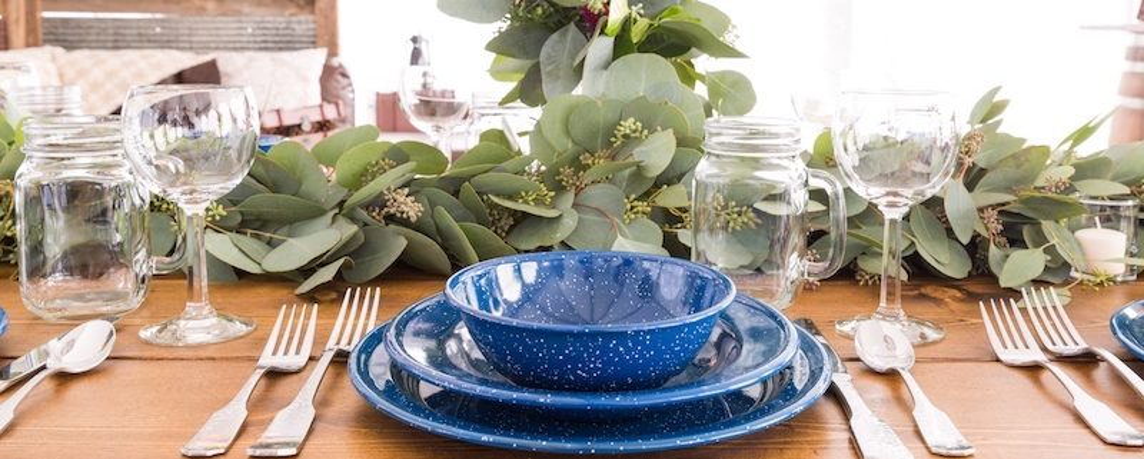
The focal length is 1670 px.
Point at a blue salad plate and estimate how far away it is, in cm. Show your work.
Position in the image: (708, 372)
Edges: (391, 358), (788, 361)
Span in pixels = sqrt((788 - 391)^2 + (361 - 358)^2) = 397 px
Actual span: about 21.8 cm
Distance = focal length * actual span / span in pixels = 1670 * 21.8 / 397 = 91.7 cm
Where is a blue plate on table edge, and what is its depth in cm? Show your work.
Position in the image: (584, 435)
Edges: (356, 388), (815, 401)
Span in pixels = sqrt((815 - 356)^2 + (401 - 388)^2) = 459 px
Actual span: about 24.1 cm
Distance = focal length * actual span / span in pixels = 1670 * 24.1 / 459 = 87.7 cm
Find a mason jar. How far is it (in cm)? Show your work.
Position in the image: (80, 220)
Edges: (67, 116), (92, 318)
Span in pixels = sqrt((92 - 67)^2 + (318 - 116)^2) = 204 px
Actual span: about 14.0 cm
Distance = focal length * actual span / span in pixels = 1670 * 14.0 / 204 = 114.6 cm
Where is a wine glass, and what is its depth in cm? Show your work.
Position in the image: (192, 179)
Edges: (189, 85), (198, 342)
Span in pixels = sqrt((198 - 189)^2 + (342 - 85)^2) = 257 px
Actual span: about 16.2 cm
Distance = focal length * actual span / span in pixels = 1670 * 16.2 / 257 = 105.3 cm
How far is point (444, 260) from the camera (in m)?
1.246
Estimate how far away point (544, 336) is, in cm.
84.5
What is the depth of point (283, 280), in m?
1.244
